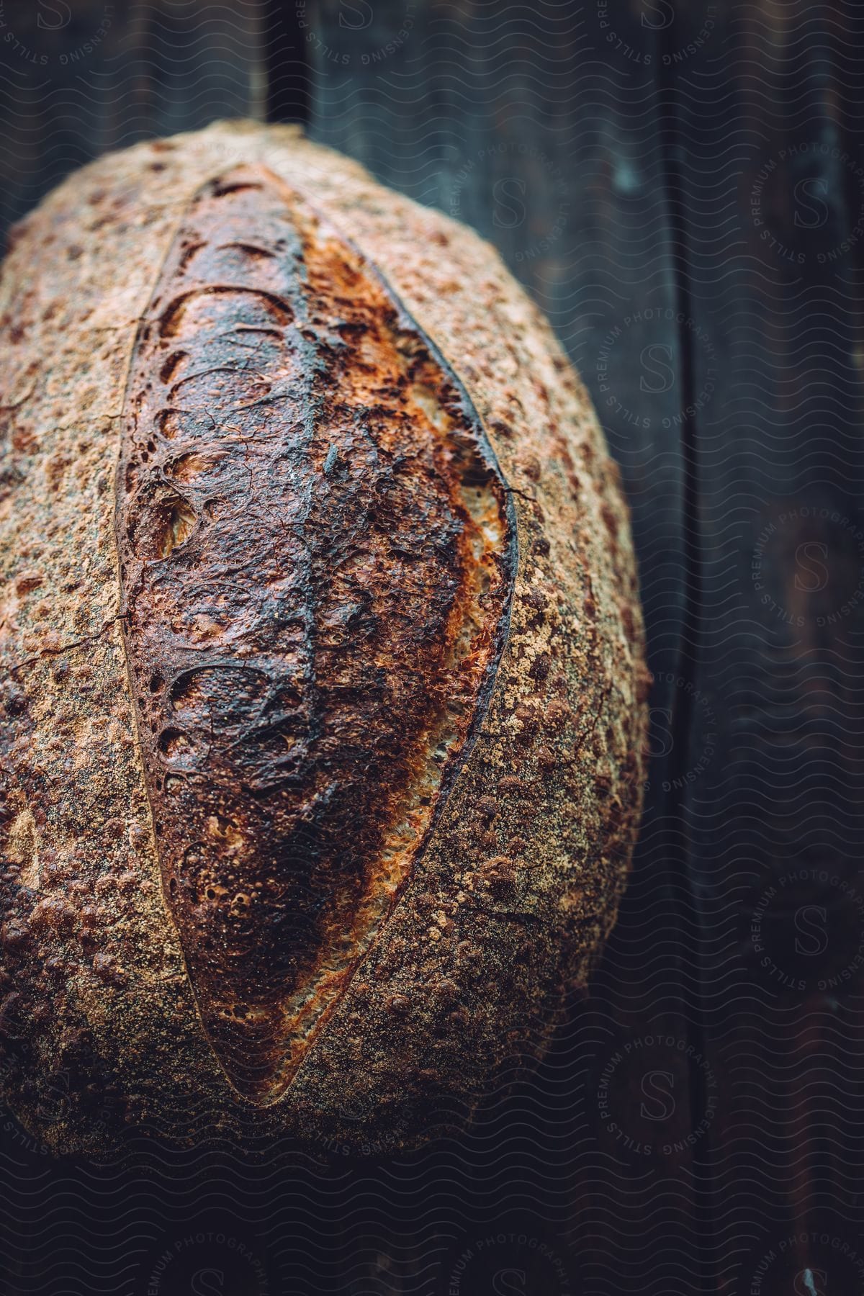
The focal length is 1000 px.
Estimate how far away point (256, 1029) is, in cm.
20.7
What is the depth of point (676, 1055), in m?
0.285
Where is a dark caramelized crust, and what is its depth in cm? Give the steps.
Position in the image: (298, 607)
Edge pixels: (285, 1086), (291, 192)
Span in pixels = √((291 − 285)² + (1086 − 192)²) = 894 px
True span ≈ 19.0 cm
Distance from the camera = focal length × true span ÷ span in pixels = 1000 × 19.0 ÷ 894 = 21.3 cm
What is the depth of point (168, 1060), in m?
0.210
